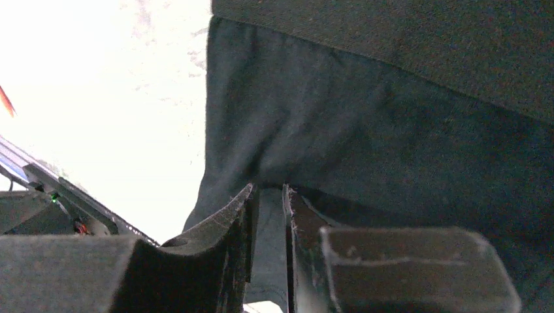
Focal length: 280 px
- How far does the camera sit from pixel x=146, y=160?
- ~23.6cm
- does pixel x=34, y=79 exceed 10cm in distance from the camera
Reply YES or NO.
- YES
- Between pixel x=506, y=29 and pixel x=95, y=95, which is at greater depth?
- pixel x=95, y=95
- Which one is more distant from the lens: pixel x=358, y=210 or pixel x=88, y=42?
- pixel x=88, y=42
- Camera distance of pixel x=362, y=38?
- ~10.1cm
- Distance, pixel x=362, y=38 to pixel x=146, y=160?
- ~20.2cm
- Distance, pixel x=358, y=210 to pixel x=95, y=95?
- ~22.8cm
